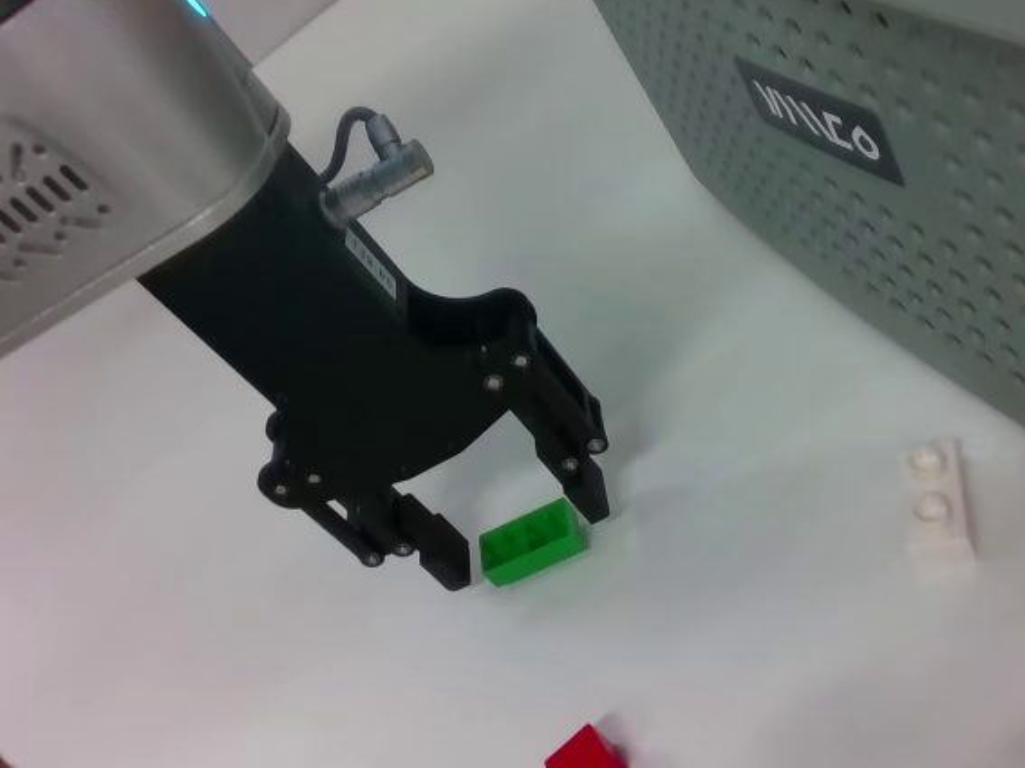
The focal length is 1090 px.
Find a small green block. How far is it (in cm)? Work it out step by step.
Location: (534, 543)
Endpoints: (479, 567), (584, 519)
Span in the image = √((584 − 479)² + (567 − 519)²) = 115 px
Real span ≈ 3.6 cm
Distance = focal length × real span / span in the image = 1090 × 3.6 / 115 = 34.1 cm
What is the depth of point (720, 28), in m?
0.269
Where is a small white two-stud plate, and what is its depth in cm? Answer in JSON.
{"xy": [939, 506], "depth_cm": 28.9}
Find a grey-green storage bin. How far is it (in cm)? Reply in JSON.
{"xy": [939, 172], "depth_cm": 22.7}
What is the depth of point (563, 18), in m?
0.573
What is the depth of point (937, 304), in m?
0.275
